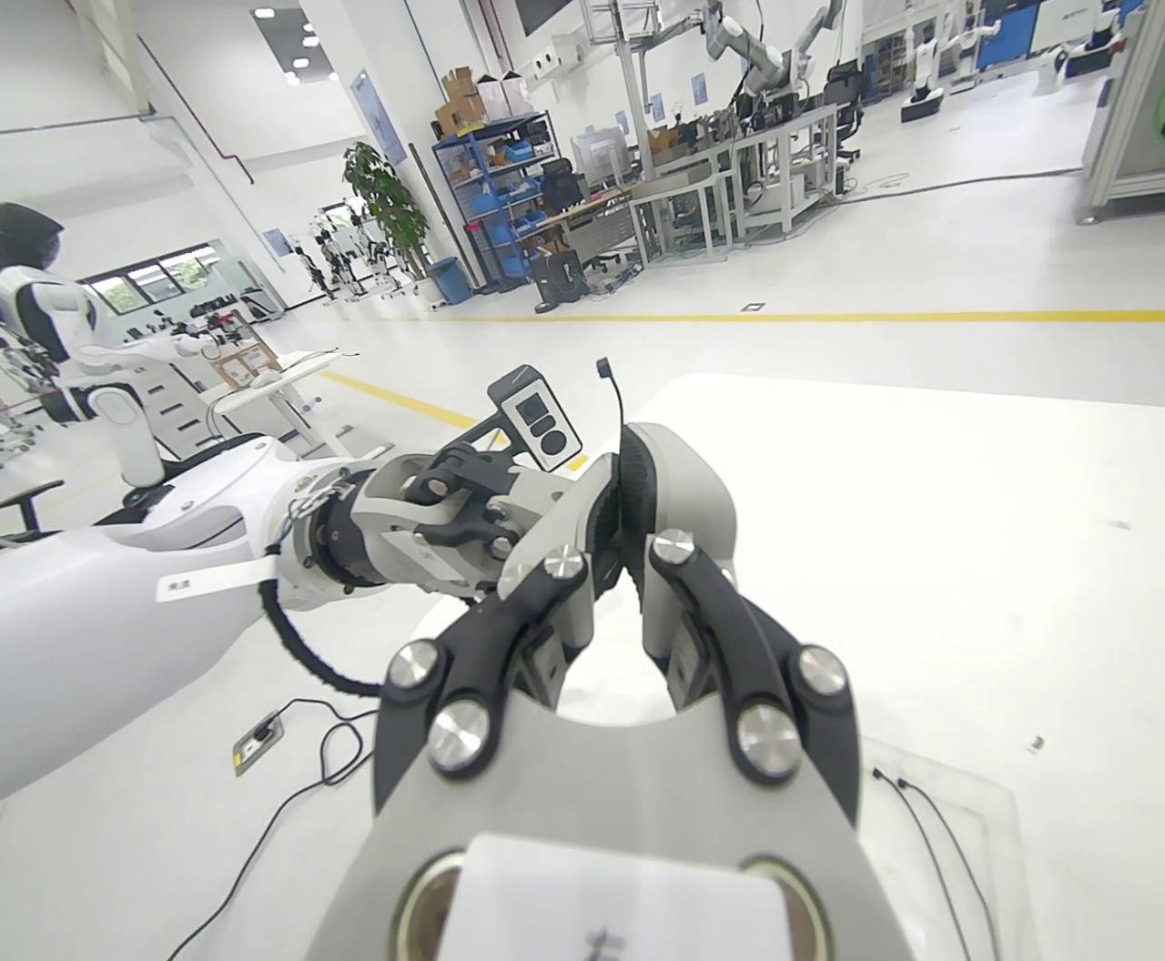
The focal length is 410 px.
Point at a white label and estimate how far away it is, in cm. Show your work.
Position in the image: (528, 899)
Opposite edges: (454, 897), (782, 897)
Span in pixels = 782 - 454 = 328 px
Real span ~ 3.6 cm
Distance = focal length * real span / span in pixels = 410 * 3.6 / 328 = 4.5 cm
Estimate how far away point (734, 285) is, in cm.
304.3
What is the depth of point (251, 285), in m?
5.508
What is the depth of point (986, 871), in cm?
20.6
